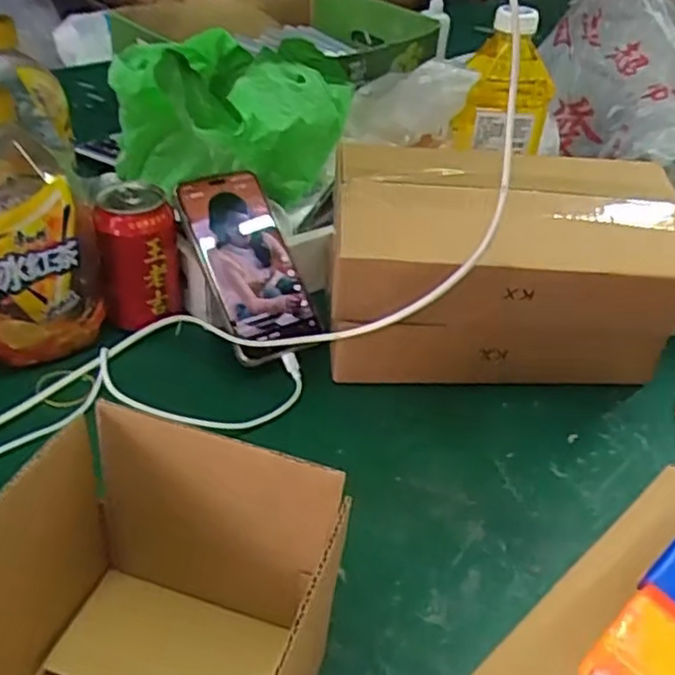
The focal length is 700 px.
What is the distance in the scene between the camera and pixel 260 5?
1137 mm

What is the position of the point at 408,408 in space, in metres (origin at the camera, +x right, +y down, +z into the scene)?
(0.057, 0.057, 0.555)

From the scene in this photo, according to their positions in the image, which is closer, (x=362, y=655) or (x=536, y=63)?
(x=362, y=655)

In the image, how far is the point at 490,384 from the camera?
1.891 feet

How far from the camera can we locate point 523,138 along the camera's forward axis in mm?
724

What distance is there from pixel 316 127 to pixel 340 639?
391 millimetres

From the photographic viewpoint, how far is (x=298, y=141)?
0.58 metres

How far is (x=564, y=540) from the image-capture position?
17.90 inches

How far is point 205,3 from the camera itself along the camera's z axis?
3.577 feet

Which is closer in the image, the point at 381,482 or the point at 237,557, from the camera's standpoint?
the point at 237,557

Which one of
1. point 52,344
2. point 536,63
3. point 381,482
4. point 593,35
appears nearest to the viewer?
point 381,482

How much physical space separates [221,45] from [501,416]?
417 mm

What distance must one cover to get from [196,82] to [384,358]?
10.95 inches

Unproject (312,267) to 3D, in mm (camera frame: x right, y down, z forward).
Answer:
(-23, -64, 642)

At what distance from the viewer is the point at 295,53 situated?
26.70 inches

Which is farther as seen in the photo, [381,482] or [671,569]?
[381,482]

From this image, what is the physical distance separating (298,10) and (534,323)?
0.83 metres

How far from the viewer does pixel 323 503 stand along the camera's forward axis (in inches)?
12.83

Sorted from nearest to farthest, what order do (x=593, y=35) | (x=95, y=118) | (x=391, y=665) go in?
(x=391, y=665)
(x=593, y=35)
(x=95, y=118)

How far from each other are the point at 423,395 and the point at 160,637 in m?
0.28

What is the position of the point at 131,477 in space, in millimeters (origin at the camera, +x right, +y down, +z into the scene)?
(-106, 72, 361)

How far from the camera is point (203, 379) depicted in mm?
588
